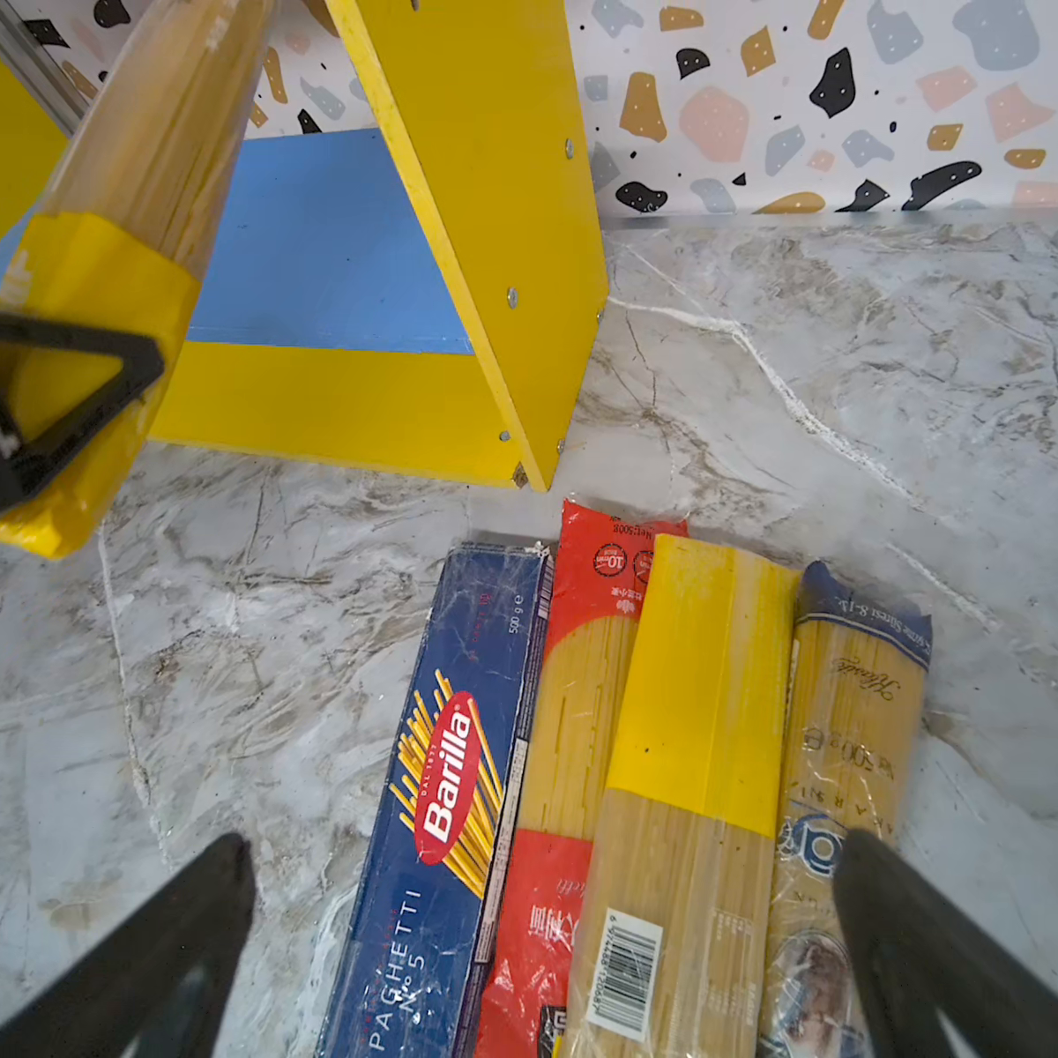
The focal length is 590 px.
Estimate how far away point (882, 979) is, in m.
0.083
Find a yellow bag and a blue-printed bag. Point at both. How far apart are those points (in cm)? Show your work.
Yellow bag: at (705, 676), depth ≈ 30.8 cm
Blue-printed bag: at (855, 707), depth ≈ 28.9 cm
Offset in the image plane ≈ 6.8 cm
Depth offset = 30.8 − 28.9 = 1.9 cm
Distance = √(offset in the image plane² + depth offset²) = √(6.8² + 1.9²) = 7.1 cm
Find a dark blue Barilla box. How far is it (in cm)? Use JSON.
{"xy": [454, 778], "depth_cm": 32.6}
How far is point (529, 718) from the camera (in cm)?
33.7
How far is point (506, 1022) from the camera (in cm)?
26.9
